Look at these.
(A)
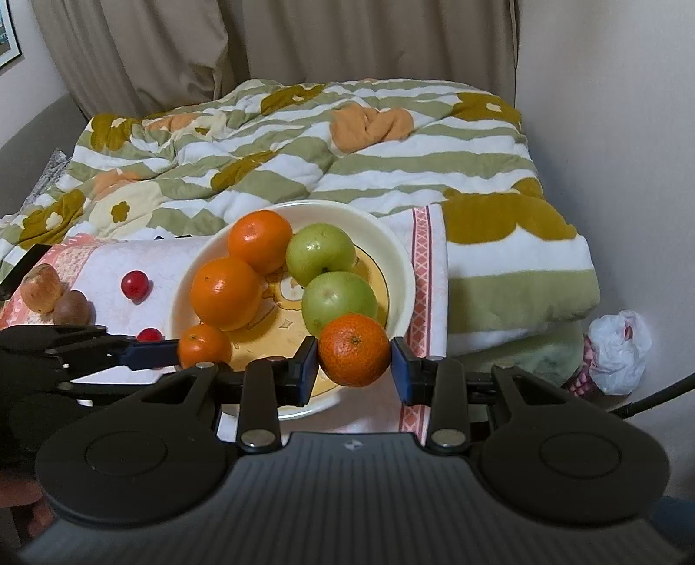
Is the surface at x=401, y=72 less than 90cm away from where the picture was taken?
Nope.
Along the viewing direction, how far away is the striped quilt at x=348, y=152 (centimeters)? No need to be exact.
About 75cm.
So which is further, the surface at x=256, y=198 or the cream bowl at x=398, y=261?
The surface at x=256, y=198.
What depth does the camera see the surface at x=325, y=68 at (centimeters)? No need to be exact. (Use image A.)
About 118cm.
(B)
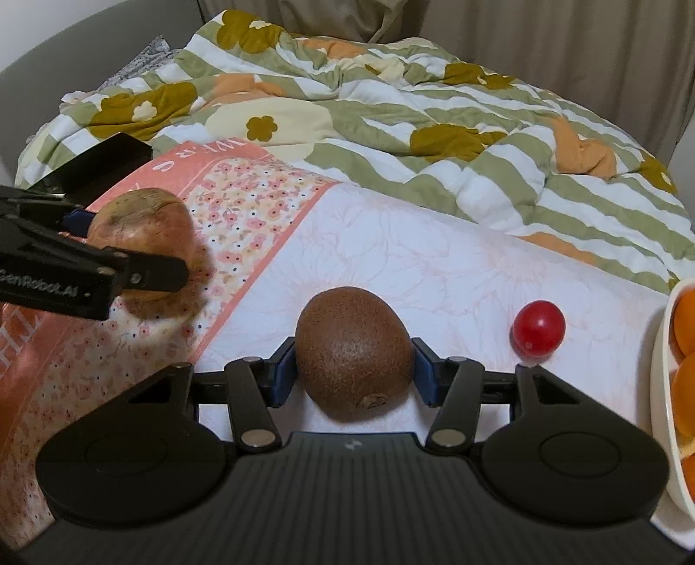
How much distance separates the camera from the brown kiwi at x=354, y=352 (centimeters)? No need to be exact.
About 13cm.
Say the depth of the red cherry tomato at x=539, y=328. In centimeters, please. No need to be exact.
About 15cm.
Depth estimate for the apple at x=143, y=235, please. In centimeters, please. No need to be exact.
About 14cm.
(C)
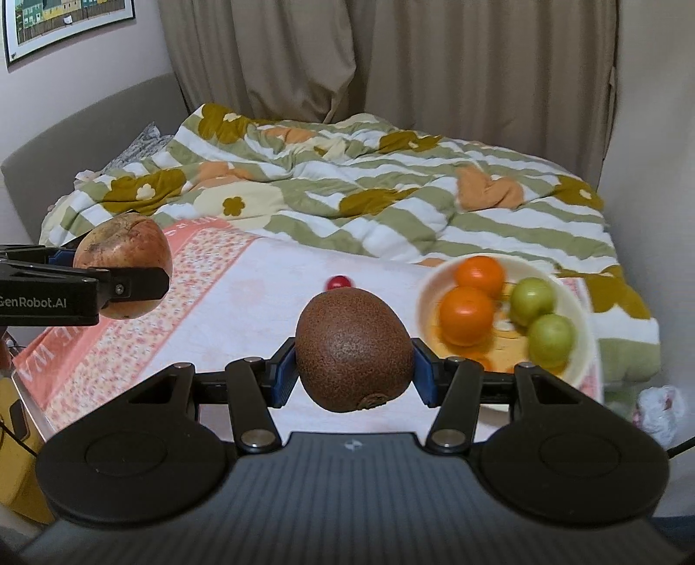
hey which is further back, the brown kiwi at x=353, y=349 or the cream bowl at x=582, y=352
The cream bowl.
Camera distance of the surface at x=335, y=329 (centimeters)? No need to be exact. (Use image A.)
About 13cm.
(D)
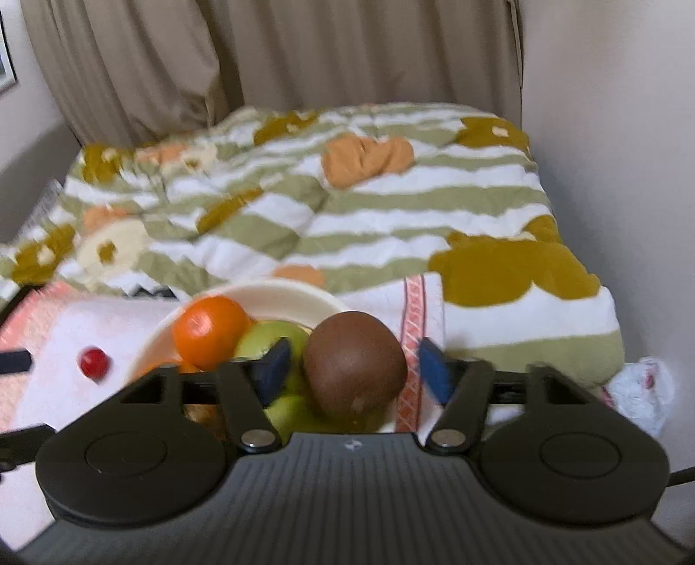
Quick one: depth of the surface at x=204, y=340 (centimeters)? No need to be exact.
About 20cm.
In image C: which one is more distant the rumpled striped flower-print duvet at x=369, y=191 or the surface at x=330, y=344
The rumpled striped flower-print duvet at x=369, y=191.
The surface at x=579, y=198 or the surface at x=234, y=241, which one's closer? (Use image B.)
The surface at x=234, y=241.
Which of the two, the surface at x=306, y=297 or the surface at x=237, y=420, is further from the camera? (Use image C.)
The surface at x=306, y=297.
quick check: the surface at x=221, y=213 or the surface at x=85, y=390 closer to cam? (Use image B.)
The surface at x=85, y=390.
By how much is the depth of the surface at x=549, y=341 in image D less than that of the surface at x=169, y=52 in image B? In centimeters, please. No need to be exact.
65cm.
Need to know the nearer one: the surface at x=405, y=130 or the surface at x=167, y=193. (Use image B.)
The surface at x=167, y=193.
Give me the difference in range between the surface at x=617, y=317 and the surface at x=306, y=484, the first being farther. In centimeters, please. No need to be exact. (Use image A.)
About 41cm.
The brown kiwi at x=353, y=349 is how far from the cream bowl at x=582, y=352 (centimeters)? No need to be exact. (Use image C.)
About 28cm.
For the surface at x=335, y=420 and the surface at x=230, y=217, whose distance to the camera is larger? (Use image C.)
The surface at x=230, y=217.
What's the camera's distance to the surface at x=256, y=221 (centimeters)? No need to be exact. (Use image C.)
About 83cm.
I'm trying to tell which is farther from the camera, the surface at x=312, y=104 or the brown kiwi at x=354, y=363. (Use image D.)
The surface at x=312, y=104.
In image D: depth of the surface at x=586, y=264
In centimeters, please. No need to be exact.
About 65cm.
